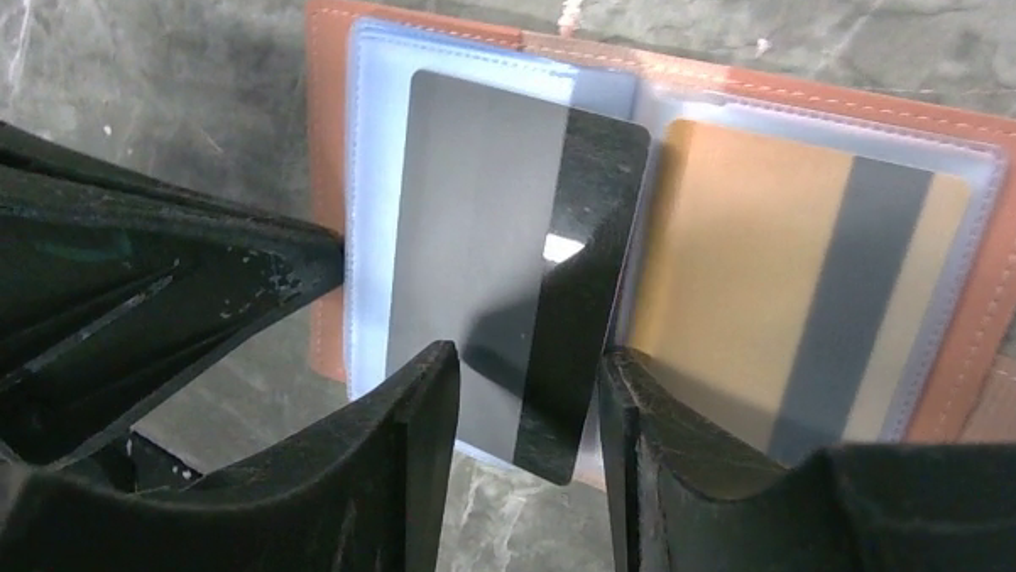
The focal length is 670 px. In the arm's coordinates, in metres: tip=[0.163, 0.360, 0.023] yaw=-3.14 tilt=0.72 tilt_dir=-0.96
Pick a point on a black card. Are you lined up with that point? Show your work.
Black card: at (491, 232)
Where the gripper would land, going straight down: (539, 353)
Gap right in the picture ≈ -0.010 m
Gap up in the picture ≈ 0.027 m
Picture right, in the arm's axes = (cos(yaw), sin(yaw)) = (cos(-3.14), sin(-3.14)) = (-1.000, -0.002)
Picture up, in the arm's axes = (-sin(yaw), cos(yaw)) = (0.002, -1.000)
Move = gap right * picture right + gap up * picture up = -0.010 * (-1.000, -0.002) + 0.027 * (0.002, -1.000) = (0.010, -0.027) m
Target = tip + move = (0.163, 0.360) + (0.010, -0.027) = (0.173, 0.333) m
Distance to move = sqrt(0.010^2 + (-0.027)^2) = 0.029 m
Lined up (within 0.02 m)? 0.029 >= 0.02, so no
